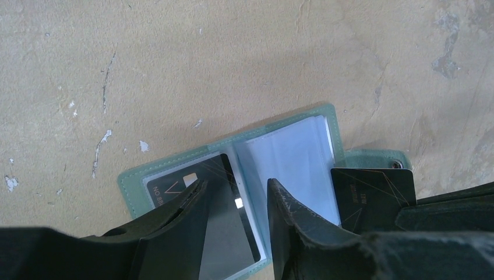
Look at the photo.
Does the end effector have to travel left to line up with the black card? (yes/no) no
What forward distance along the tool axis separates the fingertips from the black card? 0.3 inches
